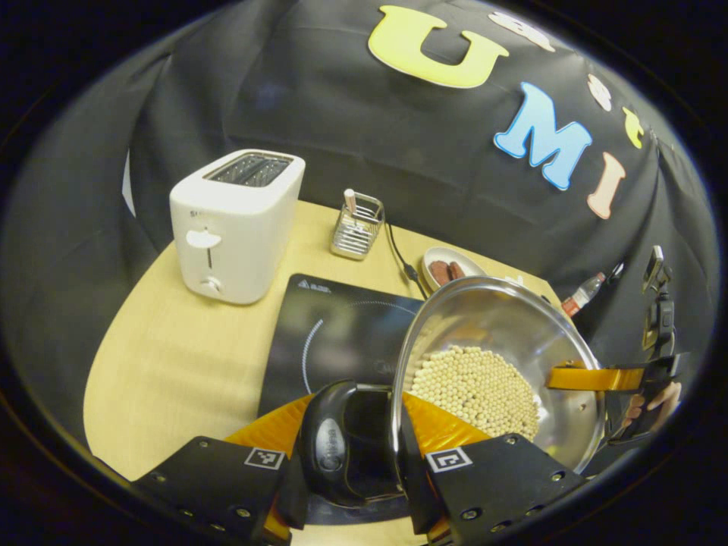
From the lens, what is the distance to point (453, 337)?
23.6 centimetres

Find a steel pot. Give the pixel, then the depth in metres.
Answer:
(497,318), 0.244 metres

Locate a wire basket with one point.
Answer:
(356, 227)

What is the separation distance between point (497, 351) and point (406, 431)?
0.216 meters

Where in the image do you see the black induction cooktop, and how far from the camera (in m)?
(337, 334), 0.269 m

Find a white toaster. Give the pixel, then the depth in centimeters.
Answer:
(234,224), 21.9 centimeters

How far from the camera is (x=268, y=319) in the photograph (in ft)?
1.030

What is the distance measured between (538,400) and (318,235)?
521 millimetres

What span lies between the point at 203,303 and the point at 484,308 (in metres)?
0.362

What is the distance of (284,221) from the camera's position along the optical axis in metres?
0.329

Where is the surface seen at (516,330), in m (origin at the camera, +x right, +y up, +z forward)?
(0.186, -0.078, 0.246)

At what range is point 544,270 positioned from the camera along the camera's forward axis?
853mm

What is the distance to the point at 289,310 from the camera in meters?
0.273

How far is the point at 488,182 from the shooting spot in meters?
0.601

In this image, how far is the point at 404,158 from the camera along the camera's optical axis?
0.555 m

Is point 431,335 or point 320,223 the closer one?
point 431,335

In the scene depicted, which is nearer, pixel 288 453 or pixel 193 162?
pixel 288 453

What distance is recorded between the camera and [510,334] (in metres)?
0.248

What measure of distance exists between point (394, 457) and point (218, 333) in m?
0.276

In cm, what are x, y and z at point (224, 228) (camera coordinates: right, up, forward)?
(-14.6, 5.4, 21.9)

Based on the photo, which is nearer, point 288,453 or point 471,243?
point 288,453
